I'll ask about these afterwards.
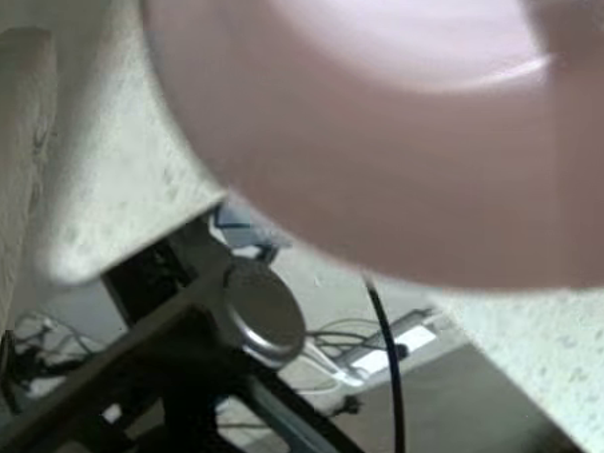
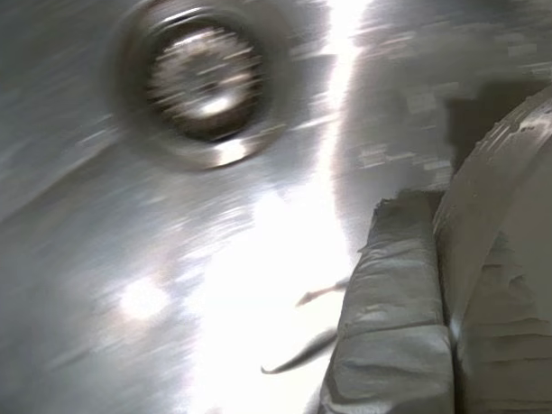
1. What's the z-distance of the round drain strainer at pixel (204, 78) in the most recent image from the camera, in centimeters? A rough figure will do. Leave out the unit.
41
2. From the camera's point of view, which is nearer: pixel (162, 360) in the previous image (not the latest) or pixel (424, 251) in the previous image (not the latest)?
pixel (424, 251) in the previous image (not the latest)
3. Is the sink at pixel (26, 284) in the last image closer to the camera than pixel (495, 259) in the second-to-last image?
no
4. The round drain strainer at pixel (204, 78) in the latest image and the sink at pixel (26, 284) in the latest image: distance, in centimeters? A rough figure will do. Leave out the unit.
18
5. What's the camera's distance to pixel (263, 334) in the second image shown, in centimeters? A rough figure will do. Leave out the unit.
38
